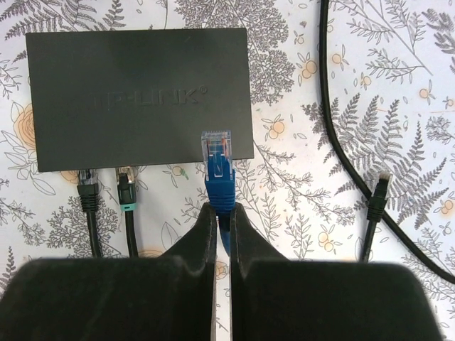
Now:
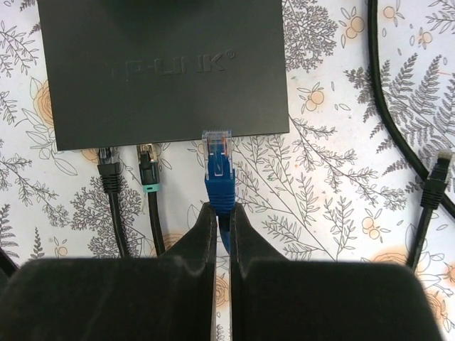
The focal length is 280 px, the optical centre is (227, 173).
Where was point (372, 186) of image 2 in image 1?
[326, 204]
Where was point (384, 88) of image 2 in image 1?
[334, 121]
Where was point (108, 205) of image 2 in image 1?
[85, 223]
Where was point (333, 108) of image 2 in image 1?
[292, 137]
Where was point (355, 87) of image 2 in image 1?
[310, 119]
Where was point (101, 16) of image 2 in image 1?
[86, 51]
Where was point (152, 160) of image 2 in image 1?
[130, 182]
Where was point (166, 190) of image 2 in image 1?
[141, 209]
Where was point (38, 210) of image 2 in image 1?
[13, 229]
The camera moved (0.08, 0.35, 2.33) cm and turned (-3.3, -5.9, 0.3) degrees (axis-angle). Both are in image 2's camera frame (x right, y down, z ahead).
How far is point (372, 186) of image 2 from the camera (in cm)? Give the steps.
Same point in image 1: (326, 204)
Lens distortion: small
Corrected for the turn = (326, 204) rotated by (3.3, 5.9, -0.3) degrees = (359, 188)
Shift in x = 359 - 372 = -13 px
Pixels from centre = 359 - 227 = 132 px
Depth = (focal length * move right - pixels from centre * move ahead) / shift = (280 * 0.08 - 132 * 2.33) / (-13) = (22.4 - 307.56) / (-13) = -285.16 / (-13) = 21.9 cm
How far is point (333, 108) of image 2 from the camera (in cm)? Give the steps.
Same point in image 1: (292, 137)
Lens distortion: small
Corrected for the turn = (292, 137) rotated by (3.3, 5.9, -0.3) degrees = (324, 119)
Shift in y = 119 - 108 = 11 px
Pixels from centre = 119 - 173 = -54 px
Depth = (focal length * move down - pixels from centre * move ahead) / shift = (280 * 0.35 - (-54) * 2.33) / 11 = (98 - (-125.82)) / 11 = 223.82 / 11 = 20.3 cm
